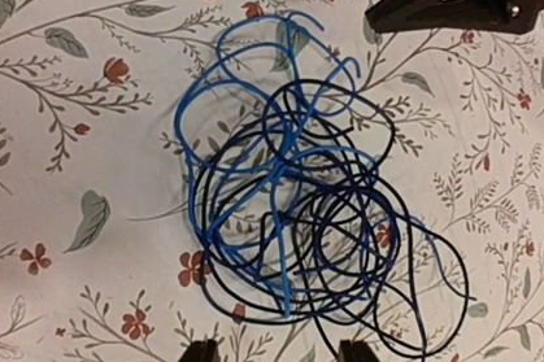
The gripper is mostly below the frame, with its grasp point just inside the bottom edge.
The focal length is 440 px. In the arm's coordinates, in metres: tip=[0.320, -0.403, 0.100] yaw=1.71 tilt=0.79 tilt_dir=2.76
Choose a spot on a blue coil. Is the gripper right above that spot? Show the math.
Blue coil: at (335, 239)
Spot straight below the gripper: (178, 300)
Gap right in the picture ≈ 0.079 m
Gap up in the picture ≈ 0.027 m
Picture right, in the arm's axes = (cos(yaw), sin(yaw)) = (cos(1.71), sin(1.71)) = (-0.139, 0.990)
Picture up, in the arm's axes = (-sin(yaw), cos(yaw)) = (-0.990, -0.139)
Move = gap right × picture right + gap up × picture up = 0.079 × (-0.139, 0.990) + 0.027 × (-0.990, -0.139) = (-0.038, 0.074) m
New position = tip + move = (0.320, -0.403) + (-0.038, 0.074) = (0.282, -0.329) m
Length of the move = √((-0.038)² + 0.074²) = 0.083 m
Lined up (within 0.02 m)? 0.083 ≥ 0.02, so no
